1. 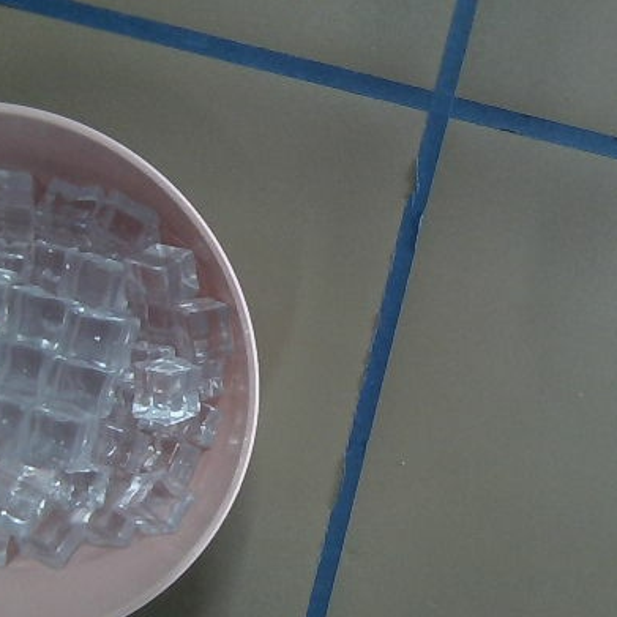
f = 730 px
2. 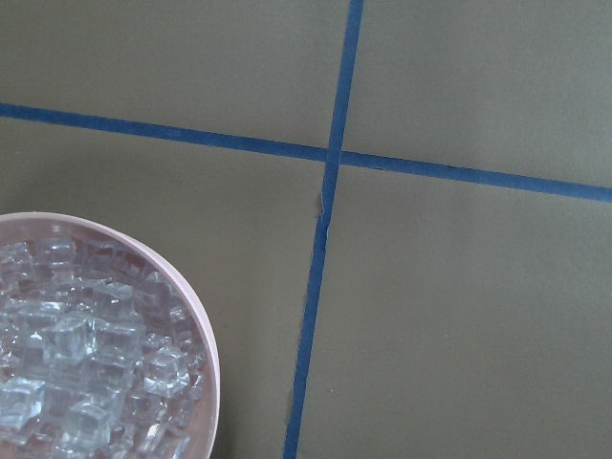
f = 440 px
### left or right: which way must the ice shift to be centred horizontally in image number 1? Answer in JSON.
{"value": "right"}

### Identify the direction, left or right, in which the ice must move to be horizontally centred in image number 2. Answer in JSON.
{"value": "right"}

